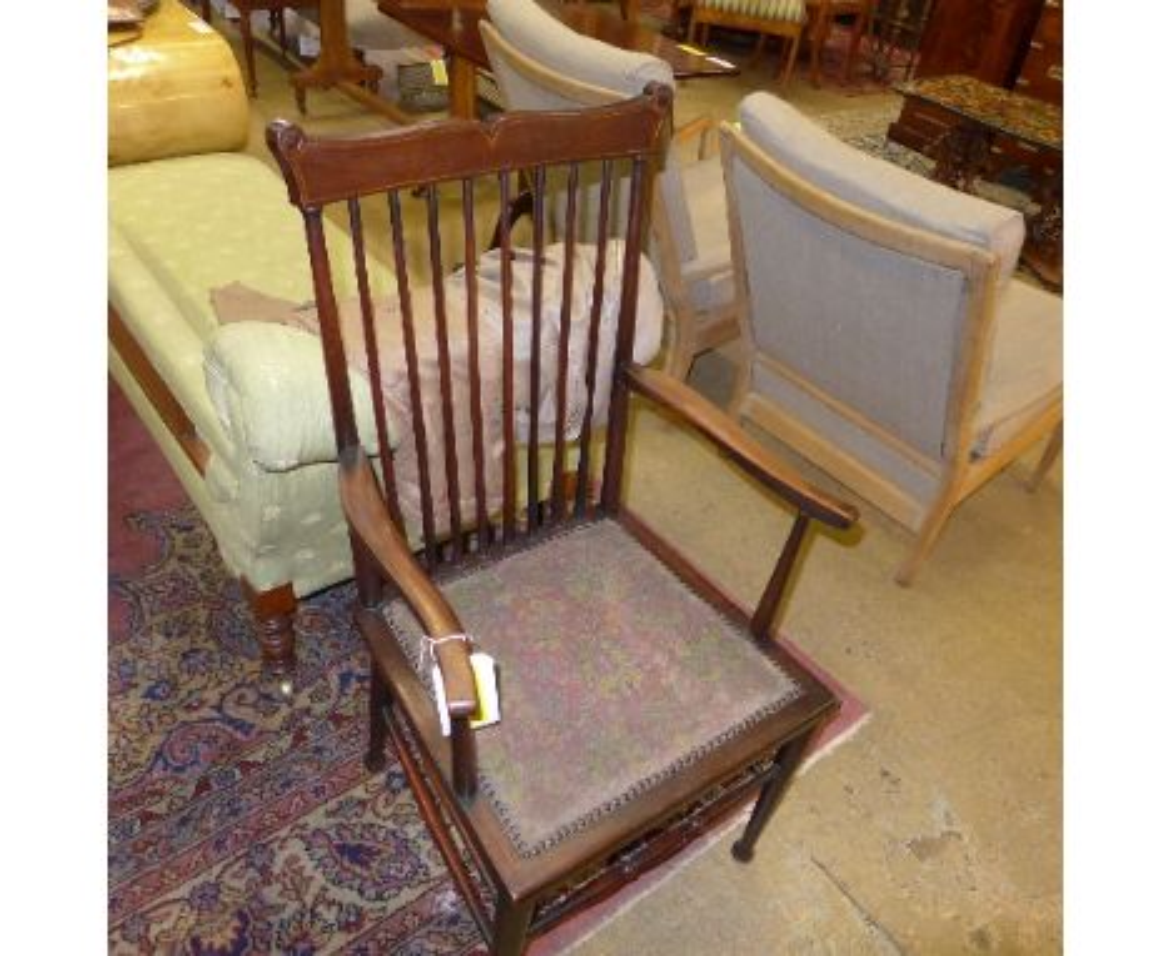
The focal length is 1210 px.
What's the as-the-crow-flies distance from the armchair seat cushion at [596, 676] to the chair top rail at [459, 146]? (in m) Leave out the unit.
0.730

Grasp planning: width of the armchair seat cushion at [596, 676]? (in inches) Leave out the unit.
17.0

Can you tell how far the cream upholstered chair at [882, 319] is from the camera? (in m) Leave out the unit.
2.076

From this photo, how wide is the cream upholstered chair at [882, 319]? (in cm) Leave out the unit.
59.9

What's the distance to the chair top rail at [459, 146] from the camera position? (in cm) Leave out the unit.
154.5

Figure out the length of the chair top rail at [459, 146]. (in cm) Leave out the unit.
48.8

